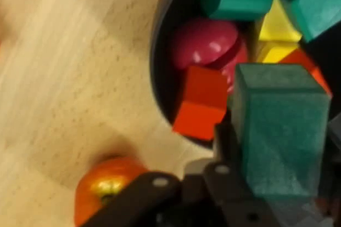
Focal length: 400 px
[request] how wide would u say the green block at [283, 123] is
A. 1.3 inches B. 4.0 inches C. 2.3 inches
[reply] A
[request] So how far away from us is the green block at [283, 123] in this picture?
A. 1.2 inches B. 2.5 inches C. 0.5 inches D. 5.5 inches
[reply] D
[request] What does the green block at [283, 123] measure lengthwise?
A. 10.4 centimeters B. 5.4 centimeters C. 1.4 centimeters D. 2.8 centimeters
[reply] B
